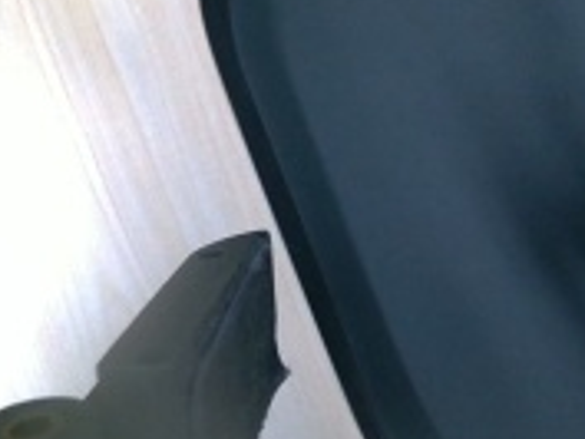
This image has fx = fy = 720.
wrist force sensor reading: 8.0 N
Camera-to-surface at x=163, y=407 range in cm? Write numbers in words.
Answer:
Seven centimetres.
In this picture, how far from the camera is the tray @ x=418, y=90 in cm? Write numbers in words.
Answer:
Twenty-seven centimetres.
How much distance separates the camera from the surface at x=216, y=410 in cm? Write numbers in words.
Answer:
Eight centimetres.
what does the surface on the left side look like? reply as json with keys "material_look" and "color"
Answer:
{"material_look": "wood grain", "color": "pale, nearly white"}
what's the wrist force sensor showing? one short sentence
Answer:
the wrist force sensor reads 8.0 N.
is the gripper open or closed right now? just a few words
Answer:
can't tell from this view
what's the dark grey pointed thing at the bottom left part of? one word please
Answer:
gripper
